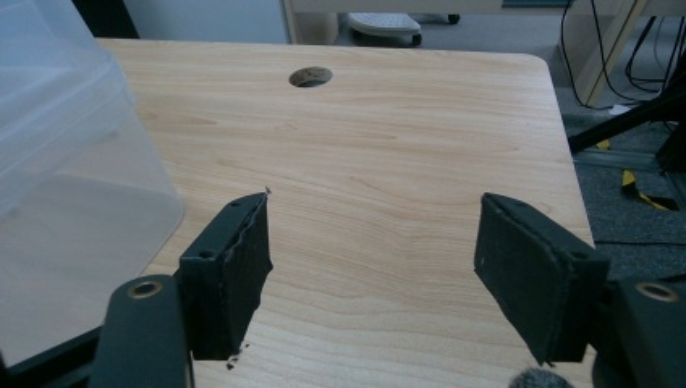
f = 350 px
The spot at (316, 220) sits 0.24 m from the camera.
The spot at (521, 105) lies at a distance from the spot at (178, 312) of about 0.34 m.
Depth comparison of the spot at (529, 76) and the spot at (178, 312): the farther is the spot at (529, 76).
The photo places the spot at (172, 288) at a depth of 0.06 m.
distance from the spot at (529, 76) to the spot at (303, 149) is roughly 0.24 m
Seen from the camera, the spot at (183, 81) lies further off than the spot at (521, 105) by about 0.10 m.
Measured point to point, the spot at (172, 288) and the spot at (316, 220) are 0.18 m apart.
